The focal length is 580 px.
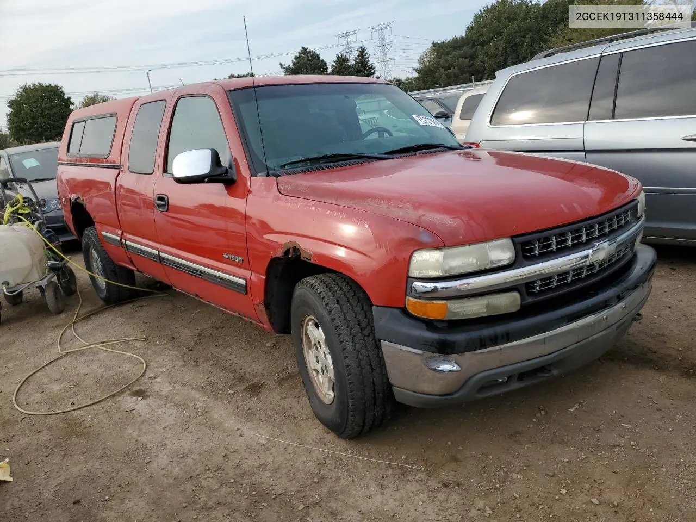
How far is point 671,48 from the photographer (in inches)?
179

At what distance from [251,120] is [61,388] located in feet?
7.49

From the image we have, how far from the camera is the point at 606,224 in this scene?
264 centimetres

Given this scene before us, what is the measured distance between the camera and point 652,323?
3.80 metres

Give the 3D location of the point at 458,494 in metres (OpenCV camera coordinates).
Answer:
(0.47, 0.98, 2.46)

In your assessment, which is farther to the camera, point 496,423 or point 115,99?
point 115,99

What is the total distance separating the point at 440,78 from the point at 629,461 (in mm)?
65695

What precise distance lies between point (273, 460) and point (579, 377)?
1.73m

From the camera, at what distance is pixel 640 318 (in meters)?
3.07

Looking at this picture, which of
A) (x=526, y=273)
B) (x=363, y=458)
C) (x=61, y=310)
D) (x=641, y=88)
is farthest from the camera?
(x=61, y=310)

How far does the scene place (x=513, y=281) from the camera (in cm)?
231

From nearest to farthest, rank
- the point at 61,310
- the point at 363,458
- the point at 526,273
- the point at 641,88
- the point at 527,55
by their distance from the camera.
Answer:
the point at 526,273, the point at 363,458, the point at 641,88, the point at 61,310, the point at 527,55

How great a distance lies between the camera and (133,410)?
11.6ft

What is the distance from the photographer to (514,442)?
2770 mm

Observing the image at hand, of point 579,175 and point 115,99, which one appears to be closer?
point 579,175

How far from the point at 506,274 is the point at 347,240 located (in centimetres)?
68

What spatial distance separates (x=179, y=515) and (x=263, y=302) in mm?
1135

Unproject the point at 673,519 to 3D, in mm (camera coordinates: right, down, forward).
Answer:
(1217, 963, 2178)

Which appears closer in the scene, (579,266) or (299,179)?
(579,266)

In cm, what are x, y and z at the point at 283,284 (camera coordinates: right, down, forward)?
(-36, 13, 320)

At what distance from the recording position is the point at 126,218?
4.62 m

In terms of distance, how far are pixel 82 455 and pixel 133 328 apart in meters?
2.02

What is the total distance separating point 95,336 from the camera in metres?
4.95
